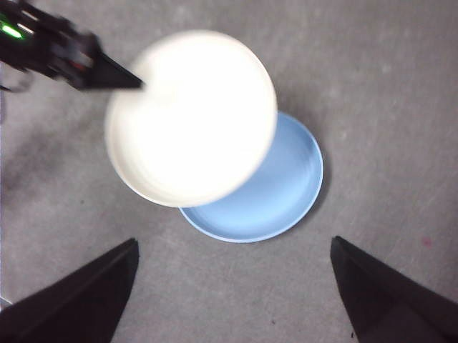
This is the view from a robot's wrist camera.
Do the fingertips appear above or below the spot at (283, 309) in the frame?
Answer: above
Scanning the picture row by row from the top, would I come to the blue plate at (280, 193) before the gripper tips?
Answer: yes
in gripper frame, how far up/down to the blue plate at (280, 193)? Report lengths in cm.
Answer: down by 10.7 centimetres
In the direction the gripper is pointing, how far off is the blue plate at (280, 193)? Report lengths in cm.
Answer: 27.6 centimetres
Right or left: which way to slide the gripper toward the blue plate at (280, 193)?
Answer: right
